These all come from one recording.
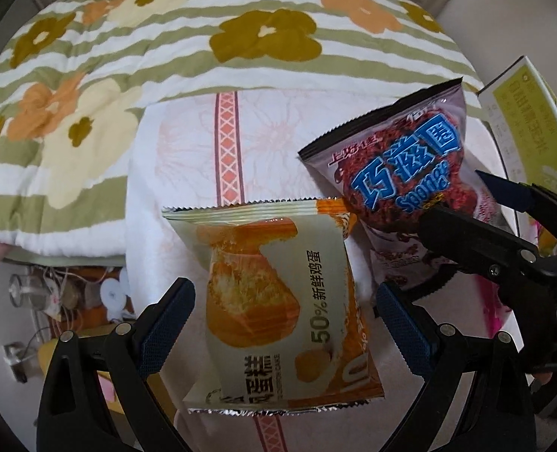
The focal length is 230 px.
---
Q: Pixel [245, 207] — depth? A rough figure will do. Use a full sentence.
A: From the viewpoint of this photo, pixel [245, 207] is 0.11 m away.
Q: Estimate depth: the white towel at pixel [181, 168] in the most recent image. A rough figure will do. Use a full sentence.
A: The white towel at pixel [181, 168] in the most recent image sits 0.14 m from the camera.
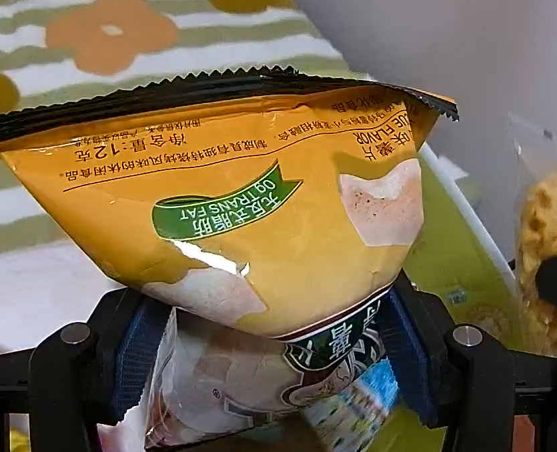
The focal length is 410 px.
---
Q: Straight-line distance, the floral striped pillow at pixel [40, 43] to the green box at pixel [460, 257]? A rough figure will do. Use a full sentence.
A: The 3D distance between the floral striped pillow at pixel [40, 43] and the green box at pixel [460, 257] comes to 0.85 m.
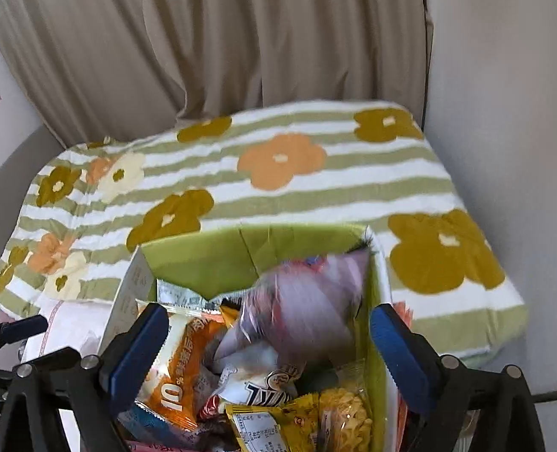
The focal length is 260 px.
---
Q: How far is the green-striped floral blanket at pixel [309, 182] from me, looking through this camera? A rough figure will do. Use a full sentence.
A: The green-striped floral blanket at pixel [309, 182] appears at a camera distance of 0.73 m.
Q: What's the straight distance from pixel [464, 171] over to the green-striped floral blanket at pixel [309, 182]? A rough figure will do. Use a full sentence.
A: The distance separating pixel [464, 171] and the green-striped floral blanket at pixel [309, 182] is roughly 0.60 m.
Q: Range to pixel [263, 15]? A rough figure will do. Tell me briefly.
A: Pixel [263, 15] has a depth from the camera of 0.83 m.
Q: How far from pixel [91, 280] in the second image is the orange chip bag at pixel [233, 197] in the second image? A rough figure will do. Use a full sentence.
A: The real-world distance between the orange chip bag at pixel [233, 197] in the second image and pixel [91, 280] in the second image is approximately 0.29 m.
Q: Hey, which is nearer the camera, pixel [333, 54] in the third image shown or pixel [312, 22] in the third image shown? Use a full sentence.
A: Of pixel [333, 54] in the third image shown and pixel [312, 22] in the third image shown, the one in front from the camera's view is pixel [312, 22] in the third image shown.
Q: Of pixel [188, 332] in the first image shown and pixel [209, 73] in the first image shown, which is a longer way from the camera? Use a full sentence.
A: Of pixel [188, 332] in the first image shown and pixel [209, 73] in the first image shown, the more distant from the viewpoint is pixel [209, 73] in the first image shown.
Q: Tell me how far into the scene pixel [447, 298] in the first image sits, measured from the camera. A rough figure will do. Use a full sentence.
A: Along the camera's viewing axis, pixel [447, 298] in the first image is 0.15 m out.
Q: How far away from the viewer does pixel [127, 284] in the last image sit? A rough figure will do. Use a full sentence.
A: Relative to the camera, pixel [127, 284] in the last image sits at a depth of 0.24 m.
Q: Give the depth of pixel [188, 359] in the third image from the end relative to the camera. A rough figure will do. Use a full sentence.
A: Pixel [188, 359] in the third image from the end appears at a camera distance of 0.12 m.
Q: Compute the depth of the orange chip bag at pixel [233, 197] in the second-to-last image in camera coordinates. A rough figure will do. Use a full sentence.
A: From where the picture was taken, the orange chip bag at pixel [233, 197] in the second-to-last image is about 0.08 m away.
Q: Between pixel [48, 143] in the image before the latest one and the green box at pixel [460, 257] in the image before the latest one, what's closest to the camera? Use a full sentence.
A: Of pixel [48, 143] in the image before the latest one and the green box at pixel [460, 257] in the image before the latest one, the lower depth value goes to pixel [48, 143] in the image before the latest one.
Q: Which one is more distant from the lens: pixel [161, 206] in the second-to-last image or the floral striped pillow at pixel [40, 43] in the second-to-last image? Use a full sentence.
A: Depth comparison of pixel [161, 206] in the second-to-last image and the floral striped pillow at pixel [40, 43] in the second-to-last image: the farther is the floral striped pillow at pixel [40, 43] in the second-to-last image.
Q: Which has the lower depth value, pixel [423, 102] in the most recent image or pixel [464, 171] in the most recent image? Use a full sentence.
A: Between pixel [423, 102] in the most recent image and pixel [464, 171] in the most recent image, the one closer to the camera is pixel [464, 171] in the most recent image.
